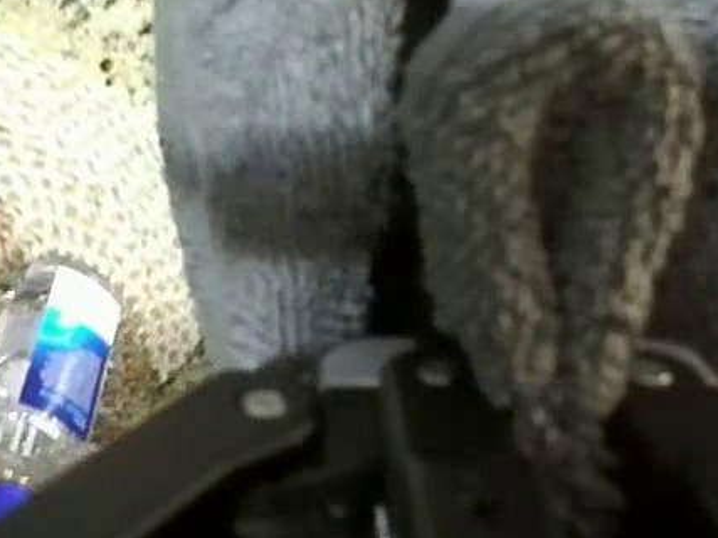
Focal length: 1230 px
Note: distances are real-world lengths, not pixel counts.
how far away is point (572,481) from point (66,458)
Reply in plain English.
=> As the crow flies, point (66,458) to point (572,481) is 61.4 cm.
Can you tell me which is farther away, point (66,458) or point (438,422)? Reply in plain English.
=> Between point (66,458) and point (438,422), the one lying at greater depth is point (66,458).
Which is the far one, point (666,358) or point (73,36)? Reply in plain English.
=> Of point (666,358) and point (73,36), the one with the larger depth is point (73,36).
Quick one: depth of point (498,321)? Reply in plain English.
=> Point (498,321) lies at roughly 12.7 cm from the camera.
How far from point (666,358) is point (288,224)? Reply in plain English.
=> Between point (288,224) and point (666,358), the distance is 4.5 cm.
